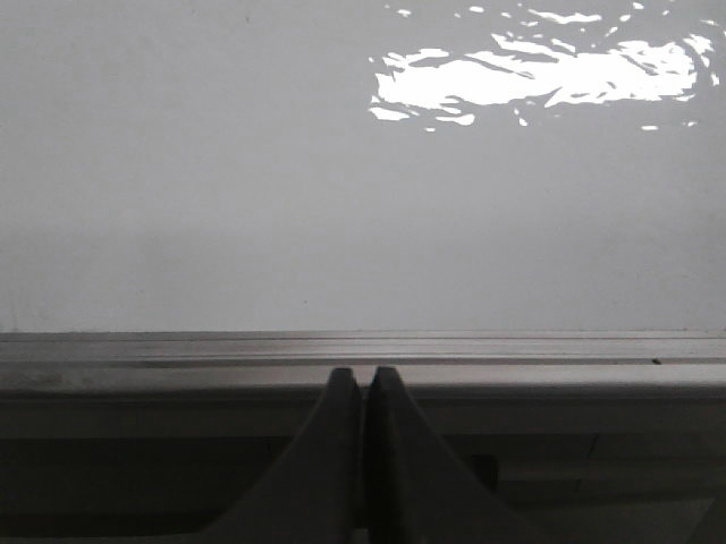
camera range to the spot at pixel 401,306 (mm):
194
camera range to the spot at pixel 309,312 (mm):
193
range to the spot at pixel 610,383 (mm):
185
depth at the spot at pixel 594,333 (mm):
193
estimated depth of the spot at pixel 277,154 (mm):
202
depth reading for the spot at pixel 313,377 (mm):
183
